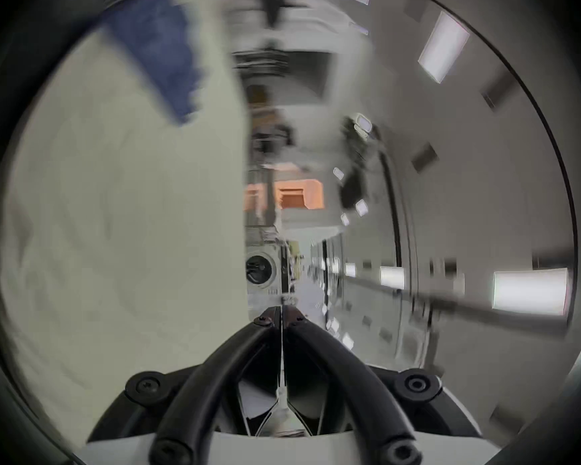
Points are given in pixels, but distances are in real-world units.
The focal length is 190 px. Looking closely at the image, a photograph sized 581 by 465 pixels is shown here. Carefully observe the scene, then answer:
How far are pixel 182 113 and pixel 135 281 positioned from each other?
0.424 metres

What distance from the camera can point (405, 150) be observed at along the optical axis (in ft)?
19.017

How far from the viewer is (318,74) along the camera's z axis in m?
4.946

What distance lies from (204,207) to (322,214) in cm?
705.6

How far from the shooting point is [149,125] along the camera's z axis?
0.889 feet

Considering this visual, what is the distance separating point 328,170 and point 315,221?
7.208 feet

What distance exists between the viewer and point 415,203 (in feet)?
18.636

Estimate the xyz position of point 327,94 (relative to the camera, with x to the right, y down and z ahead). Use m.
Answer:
(1.172, -4.273, 4.830)

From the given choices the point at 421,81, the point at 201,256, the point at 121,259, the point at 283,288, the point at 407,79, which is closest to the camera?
the point at 121,259

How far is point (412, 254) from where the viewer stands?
5967 millimetres

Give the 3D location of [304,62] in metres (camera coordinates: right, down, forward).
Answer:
(0.527, -5.980, 4.912)

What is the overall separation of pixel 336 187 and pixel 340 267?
410.3 centimetres

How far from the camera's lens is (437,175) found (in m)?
4.417

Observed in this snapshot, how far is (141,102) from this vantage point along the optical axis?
0.229m

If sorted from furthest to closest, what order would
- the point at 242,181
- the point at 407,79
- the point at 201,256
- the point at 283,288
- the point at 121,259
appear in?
the point at 407,79 > the point at 283,288 > the point at 242,181 > the point at 201,256 > the point at 121,259

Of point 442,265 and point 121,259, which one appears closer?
point 121,259

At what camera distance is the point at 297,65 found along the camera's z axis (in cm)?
491.6

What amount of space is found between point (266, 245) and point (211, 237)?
168.1 cm

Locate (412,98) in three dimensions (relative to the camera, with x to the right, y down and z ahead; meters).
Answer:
(4.236, -4.549, 4.558)

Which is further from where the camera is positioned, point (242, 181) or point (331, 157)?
point (331, 157)

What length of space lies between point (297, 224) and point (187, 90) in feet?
22.927

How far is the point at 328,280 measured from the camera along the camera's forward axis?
30.695 ft

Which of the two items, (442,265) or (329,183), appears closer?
(442,265)
